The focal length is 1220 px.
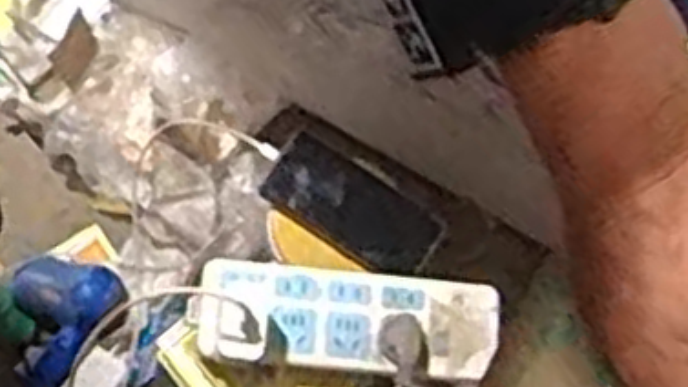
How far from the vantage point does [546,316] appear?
1.273 feet

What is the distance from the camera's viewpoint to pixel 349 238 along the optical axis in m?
1.09

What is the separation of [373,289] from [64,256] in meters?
0.42

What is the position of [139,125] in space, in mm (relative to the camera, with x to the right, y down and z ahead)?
(-202, -68, 1193)

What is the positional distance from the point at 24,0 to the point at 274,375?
0.53 metres

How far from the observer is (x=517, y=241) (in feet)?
4.14

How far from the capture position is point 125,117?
3.934 ft

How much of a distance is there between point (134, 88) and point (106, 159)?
0.08 metres

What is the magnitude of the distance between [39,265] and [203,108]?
22.9 cm

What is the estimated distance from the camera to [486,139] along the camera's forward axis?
120.9cm

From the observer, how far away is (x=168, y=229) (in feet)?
3.92

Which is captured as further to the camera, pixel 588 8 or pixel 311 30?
pixel 311 30

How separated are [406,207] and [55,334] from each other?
0.38 metres

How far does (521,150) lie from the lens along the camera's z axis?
46.84 inches

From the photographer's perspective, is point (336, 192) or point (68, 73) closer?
point (336, 192)

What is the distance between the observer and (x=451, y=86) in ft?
3.42

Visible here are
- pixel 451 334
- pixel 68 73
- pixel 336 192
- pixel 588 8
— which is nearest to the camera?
pixel 588 8

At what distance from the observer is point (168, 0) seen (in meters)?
1.25

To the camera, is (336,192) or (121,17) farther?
(121,17)

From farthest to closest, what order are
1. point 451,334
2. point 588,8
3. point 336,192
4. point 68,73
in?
point 68,73 > point 336,192 > point 451,334 > point 588,8

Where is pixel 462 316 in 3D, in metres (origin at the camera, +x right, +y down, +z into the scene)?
(0.091, 0.095, 0.949)

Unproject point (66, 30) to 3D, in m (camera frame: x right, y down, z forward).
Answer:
(-0.283, -0.167, 1.226)

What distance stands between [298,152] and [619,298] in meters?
0.77
